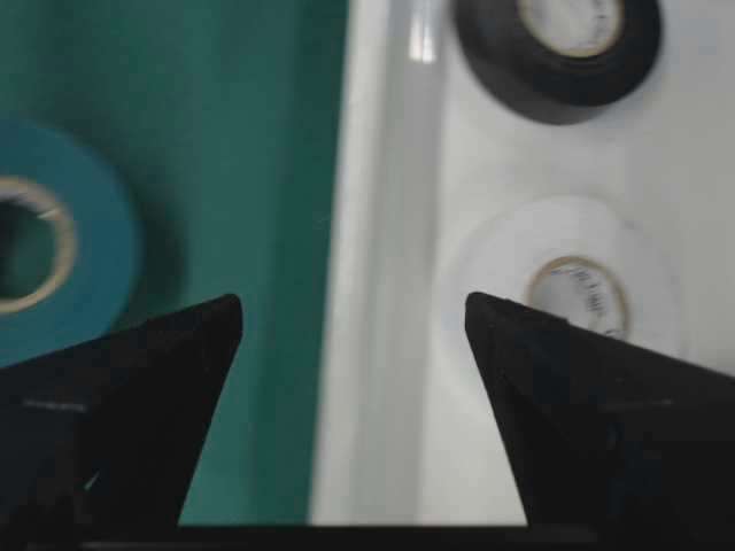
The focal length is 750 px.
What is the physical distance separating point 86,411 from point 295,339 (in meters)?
0.141

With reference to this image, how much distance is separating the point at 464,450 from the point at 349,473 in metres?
0.061

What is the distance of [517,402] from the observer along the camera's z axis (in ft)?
0.429

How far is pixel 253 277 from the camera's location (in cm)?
22.9

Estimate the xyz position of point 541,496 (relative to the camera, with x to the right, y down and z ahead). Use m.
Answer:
(0.028, 0.033, 0.118)

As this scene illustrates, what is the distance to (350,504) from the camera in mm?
187

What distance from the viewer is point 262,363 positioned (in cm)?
22.7

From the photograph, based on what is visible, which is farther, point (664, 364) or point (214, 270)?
point (214, 270)

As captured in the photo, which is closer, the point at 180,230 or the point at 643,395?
the point at 643,395

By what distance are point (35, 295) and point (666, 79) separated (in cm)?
22.6

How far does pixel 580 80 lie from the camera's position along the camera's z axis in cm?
24.2

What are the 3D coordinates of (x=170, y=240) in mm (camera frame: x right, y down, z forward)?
(-58, -14, 225)

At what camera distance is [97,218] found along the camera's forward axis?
204 millimetres

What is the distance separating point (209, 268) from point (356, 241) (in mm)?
55

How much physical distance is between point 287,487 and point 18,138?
0.124 meters

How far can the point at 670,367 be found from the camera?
10.0 centimetres

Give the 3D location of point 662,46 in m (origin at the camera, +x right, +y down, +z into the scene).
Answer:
(0.102, -0.082, 0.253)

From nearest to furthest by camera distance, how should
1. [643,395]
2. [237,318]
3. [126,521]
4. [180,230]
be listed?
1. [643,395]
2. [126,521]
3. [237,318]
4. [180,230]

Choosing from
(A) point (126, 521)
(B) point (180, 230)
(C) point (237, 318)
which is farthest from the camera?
(B) point (180, 230)

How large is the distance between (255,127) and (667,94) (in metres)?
0.151

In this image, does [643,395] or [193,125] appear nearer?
[643,395]

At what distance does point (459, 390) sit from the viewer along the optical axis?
9.38 inches

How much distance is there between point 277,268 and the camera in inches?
9.11
